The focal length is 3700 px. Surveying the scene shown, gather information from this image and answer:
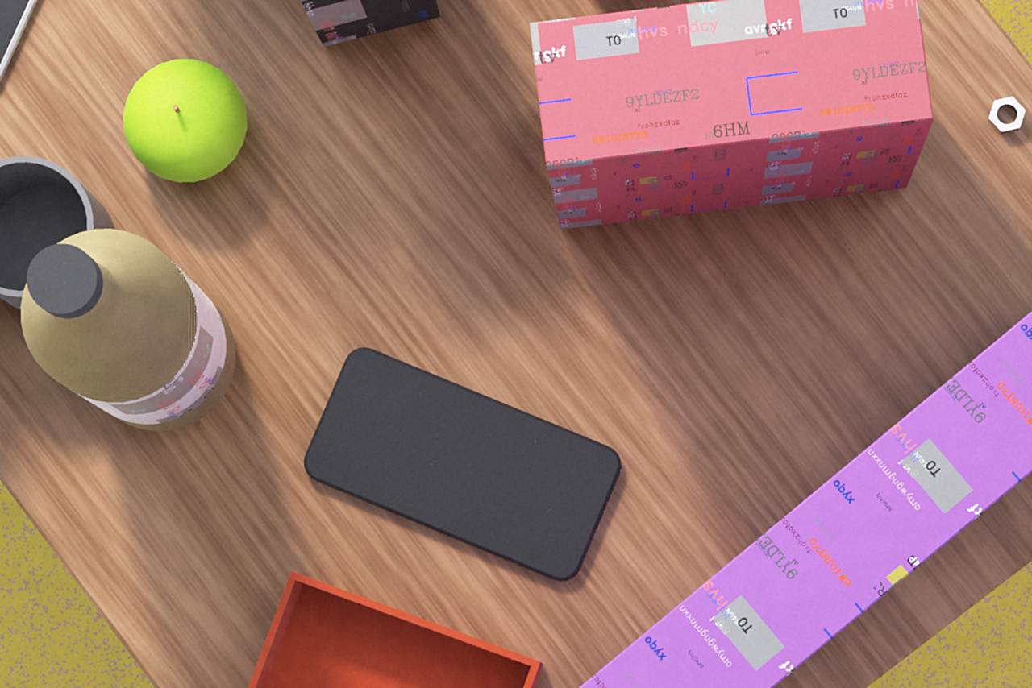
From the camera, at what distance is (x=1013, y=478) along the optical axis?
163.9 cm

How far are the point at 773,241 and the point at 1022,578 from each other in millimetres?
871

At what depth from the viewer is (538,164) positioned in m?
1.866

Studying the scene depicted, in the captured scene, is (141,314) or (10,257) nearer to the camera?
(141,314)

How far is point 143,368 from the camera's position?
1.665 meters

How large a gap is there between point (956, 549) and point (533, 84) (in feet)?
1.035

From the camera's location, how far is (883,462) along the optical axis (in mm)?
1643

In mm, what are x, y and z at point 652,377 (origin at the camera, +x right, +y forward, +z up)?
(68, 1851, -17)

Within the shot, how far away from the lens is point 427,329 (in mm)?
1859

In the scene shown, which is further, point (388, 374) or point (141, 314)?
point (388, 374)

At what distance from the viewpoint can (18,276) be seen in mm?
1867

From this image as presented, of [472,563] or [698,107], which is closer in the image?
[698,107]

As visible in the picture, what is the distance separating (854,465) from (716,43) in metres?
0.200

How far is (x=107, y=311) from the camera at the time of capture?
5.275 ft

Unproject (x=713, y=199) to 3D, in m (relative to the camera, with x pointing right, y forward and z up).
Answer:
(0.097, 1.820, 0.071)

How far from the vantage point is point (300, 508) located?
185.2 cm

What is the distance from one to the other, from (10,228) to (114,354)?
0.245 m

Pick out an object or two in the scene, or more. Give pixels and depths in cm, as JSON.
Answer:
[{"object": "box", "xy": [729, 105], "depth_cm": 166.2}, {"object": "bottle", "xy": [126, 329], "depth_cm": 163.8}]
